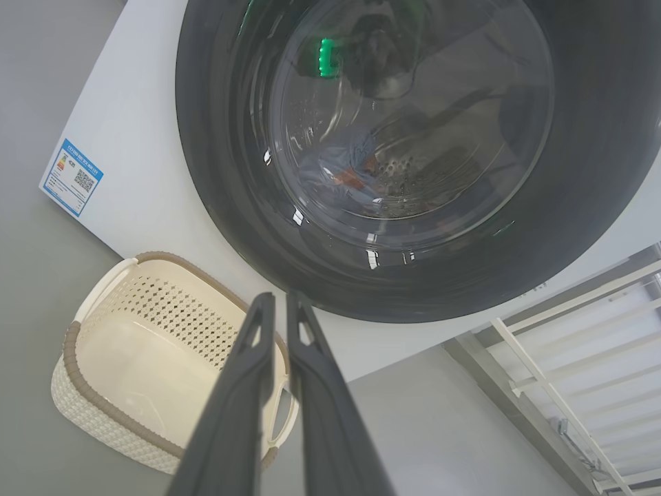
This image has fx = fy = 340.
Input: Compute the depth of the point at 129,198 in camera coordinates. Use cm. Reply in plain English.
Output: Depth: 46.5 centimetres.
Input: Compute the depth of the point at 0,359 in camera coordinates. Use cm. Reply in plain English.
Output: Depth: 34.2 centimetres.
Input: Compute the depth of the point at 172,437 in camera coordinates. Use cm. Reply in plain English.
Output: Depth: 44.6 centimetres.
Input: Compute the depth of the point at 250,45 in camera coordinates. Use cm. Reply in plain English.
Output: Depth: 34.5 centimetres.
